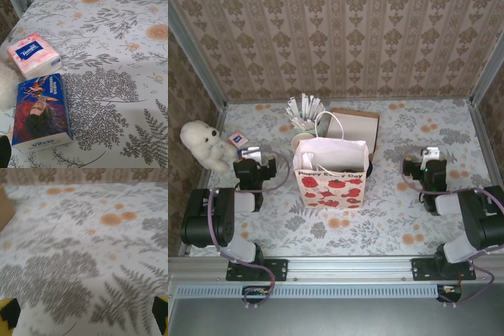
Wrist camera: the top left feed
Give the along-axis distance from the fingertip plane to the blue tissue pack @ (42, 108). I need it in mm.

64

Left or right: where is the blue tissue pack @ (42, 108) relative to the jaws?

left

